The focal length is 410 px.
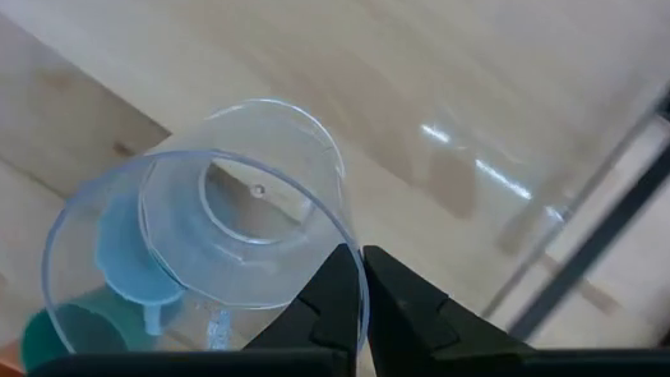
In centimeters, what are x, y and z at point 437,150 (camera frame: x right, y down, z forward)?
(4.9, -1.8, 20.1)

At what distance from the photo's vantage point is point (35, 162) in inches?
14.87

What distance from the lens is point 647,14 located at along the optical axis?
0.600 ft

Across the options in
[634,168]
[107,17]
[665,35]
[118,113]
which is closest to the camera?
[665,35]

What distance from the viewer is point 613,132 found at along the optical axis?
0.621 ft

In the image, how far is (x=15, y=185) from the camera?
382 mm

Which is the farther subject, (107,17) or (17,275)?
(17,275)

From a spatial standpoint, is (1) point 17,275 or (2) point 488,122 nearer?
(2) point 488,122

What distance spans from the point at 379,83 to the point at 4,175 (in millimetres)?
379

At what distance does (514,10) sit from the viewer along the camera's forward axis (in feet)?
0.621

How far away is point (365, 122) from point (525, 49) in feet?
0.261

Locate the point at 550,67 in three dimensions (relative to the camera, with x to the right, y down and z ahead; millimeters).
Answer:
(98, -55, 190)

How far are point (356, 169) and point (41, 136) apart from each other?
12.90 inches

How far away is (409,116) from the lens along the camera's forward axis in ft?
0.659

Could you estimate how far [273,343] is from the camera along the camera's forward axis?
0.060 m

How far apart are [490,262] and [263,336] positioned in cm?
16.9

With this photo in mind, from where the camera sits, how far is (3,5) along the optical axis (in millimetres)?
212

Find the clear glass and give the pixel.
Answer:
[211, 220]
